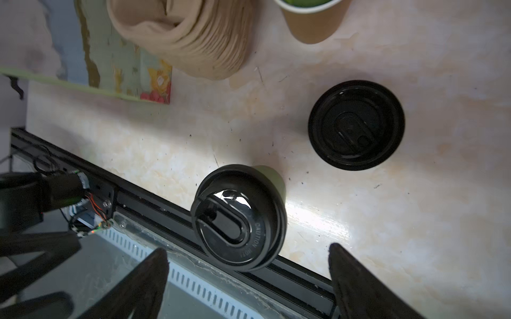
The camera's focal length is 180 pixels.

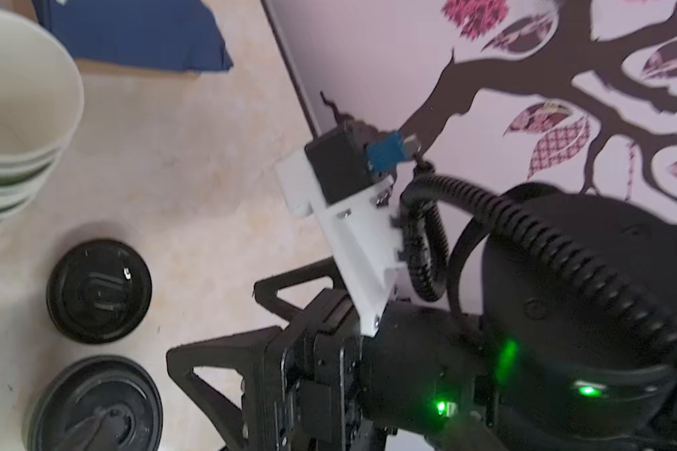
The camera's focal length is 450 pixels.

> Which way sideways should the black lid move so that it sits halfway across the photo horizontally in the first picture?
left
